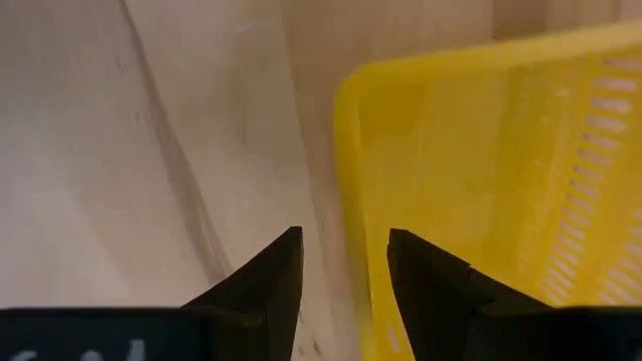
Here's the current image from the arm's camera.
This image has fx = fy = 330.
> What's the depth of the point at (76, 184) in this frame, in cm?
Roughly 11.5 cm from the viewpoint.
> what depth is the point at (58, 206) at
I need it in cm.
It's 11.8 cm away.
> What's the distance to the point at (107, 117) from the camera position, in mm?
Maybe 106 mm.
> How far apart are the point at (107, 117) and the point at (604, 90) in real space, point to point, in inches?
roughly 7.3 in
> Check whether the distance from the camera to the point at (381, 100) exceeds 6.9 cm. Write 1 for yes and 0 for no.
1
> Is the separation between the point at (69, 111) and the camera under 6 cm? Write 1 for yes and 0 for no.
0
